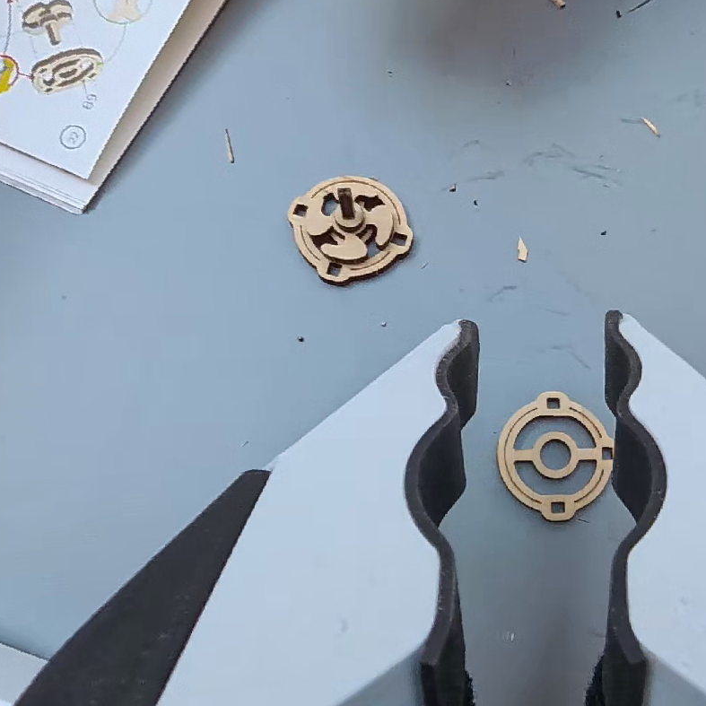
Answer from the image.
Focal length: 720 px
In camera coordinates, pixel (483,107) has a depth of 21 centimetres.
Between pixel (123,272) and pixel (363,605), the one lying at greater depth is pixel (123,272).
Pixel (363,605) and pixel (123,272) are 14 centimetres apart.
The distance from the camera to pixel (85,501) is 19 centimetres.
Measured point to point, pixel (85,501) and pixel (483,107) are 14 centimetres apart.
